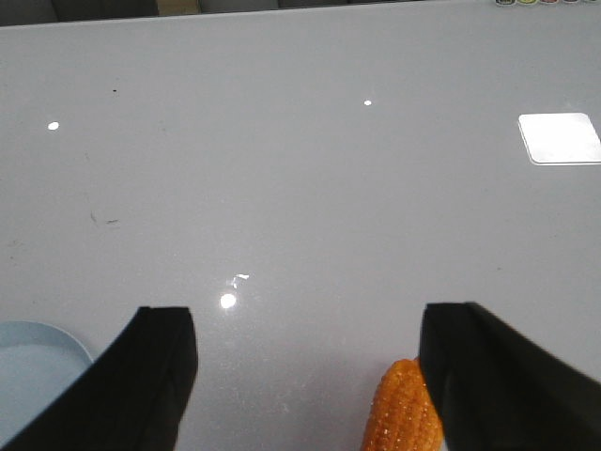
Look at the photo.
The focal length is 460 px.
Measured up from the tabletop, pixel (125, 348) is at 9.8 inches.
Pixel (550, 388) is 10.0 inches above the tabletop.
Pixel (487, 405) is 9.8 inches above the tabletop.
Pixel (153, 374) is 9.9 inches above the tabletop.
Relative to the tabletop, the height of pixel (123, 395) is 10.0 inches.
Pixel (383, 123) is 0.0 inches above the tabletop.
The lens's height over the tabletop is 13.2 inches.
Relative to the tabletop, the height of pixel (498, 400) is 9.8 inches.
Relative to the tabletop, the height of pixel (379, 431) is 1.6 inches.
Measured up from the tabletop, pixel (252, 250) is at 0.0 inches.
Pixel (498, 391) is 9.7 inches above the tabletop.
